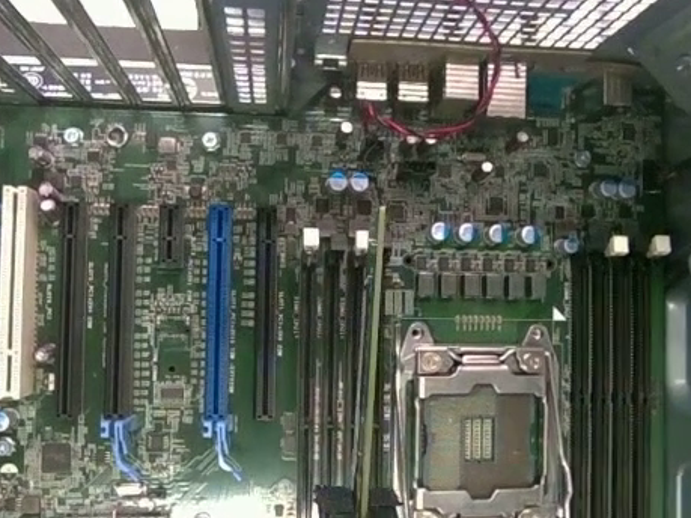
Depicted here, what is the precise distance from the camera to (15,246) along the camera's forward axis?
0.23 meters

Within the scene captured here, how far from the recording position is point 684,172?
0.27m

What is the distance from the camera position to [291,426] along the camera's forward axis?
25.4 cm

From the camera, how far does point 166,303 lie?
25.2 cm

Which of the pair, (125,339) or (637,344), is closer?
(125,339)

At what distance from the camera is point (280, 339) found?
0.843 feet

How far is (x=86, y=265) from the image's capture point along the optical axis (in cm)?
24.9

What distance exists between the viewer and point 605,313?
0.27m

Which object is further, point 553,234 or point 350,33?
point 553,234

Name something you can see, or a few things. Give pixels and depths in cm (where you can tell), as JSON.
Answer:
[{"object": "ram", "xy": [368, 387]}, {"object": "CPU socket", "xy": [477, 423], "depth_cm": 26.2}, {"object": "motherboard", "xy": [164, 372], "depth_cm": 25.0}]

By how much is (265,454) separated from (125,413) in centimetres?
6.2

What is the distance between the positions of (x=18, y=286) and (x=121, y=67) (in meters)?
0.10

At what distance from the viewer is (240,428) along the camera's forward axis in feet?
0.83

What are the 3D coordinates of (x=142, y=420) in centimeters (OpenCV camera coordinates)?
(-8.7, 6.9, 24.7)

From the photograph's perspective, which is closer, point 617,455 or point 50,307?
point 50,307

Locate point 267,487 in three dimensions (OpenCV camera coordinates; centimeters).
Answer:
(-3.4, 9.9, 25.1)

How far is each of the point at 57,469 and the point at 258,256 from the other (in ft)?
0.40
